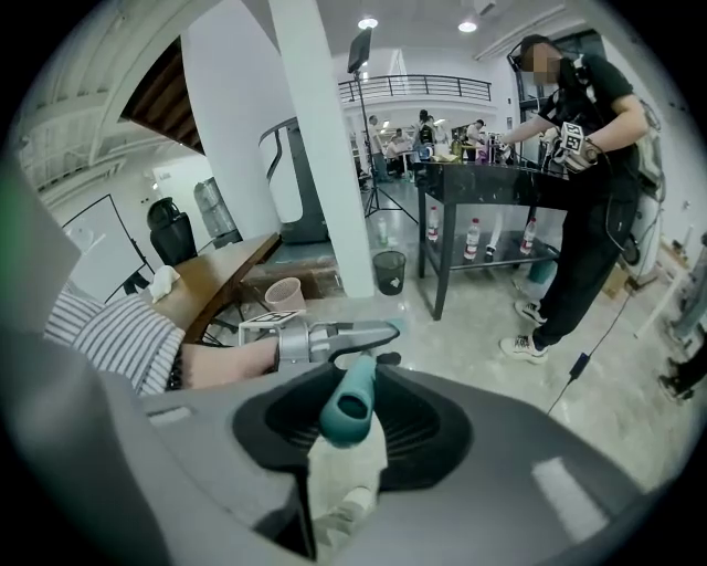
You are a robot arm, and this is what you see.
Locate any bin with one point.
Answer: (387,270)
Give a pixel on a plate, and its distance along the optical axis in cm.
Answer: not visible
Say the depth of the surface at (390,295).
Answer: 125.8 cm
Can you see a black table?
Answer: yep
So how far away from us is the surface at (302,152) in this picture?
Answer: 105.0 cm
